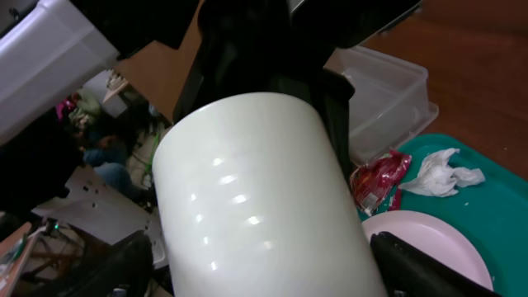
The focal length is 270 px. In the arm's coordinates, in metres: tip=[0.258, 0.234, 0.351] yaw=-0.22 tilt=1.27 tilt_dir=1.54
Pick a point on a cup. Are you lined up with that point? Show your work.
Cup: at (256, 190)
Where the gripper would land, going straight down: (261, 245)
Error right in the image ≈ 0.016 m
Error up in the image ≈ -0.001 m
Image right, in the arm's axes = (cos(yaw), sin(yaw)) = (cos(-0.22), sin(-0.22)) = (0.976, -0.218)
Image up, in the arm's axes = (-sin(yaw), cos(yaw)) = (0.218, 0.976)
Move = error right · image right + error up · image up = 0.016 · (0.976, -0.218) + (-0.001) · (0.218, 0.976) = (0.015, -0.004) m
New position = tip + move = (0.258, 0.234) + (0.015, -0.004) = (0.273, 0.230) m
Length of the move = √(0.015² + (-0.004)²) = 0.016 m
Lined up (within 0.02 m)? 0.016 < 0.02, so yes
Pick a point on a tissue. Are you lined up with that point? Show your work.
Tissue: at (446, 168)
Where the gripper would land, going straight down: (261, 245)
Error right in the image ≈ 0.130 m
Error up in the image ≈ 0.224 m
Image right, in the arm's axes = (cos(yaw), sin(yaw)) = (cos(-0.22), sin(-0.22)) = (0.976, -0.218)
Image up, in the arm's axes = (-sin(yaw), cos(yaw)) = (0.218, 0.976)
Move = error right · image right + error up · image up = 0.130 · (0.976, -0.218) + 0.224 · (0.218, 0.976) = (0.176, 0.190) m
New position = tip + move = (0.258, 0.234) + (0.176, 0.190) = (0.434, 0.424) m
Length of the move = √(0.176² + 0.190²) = 0.259 m
Lined up (within 0.02 m)? 0.259 ≥ 0.02, so no
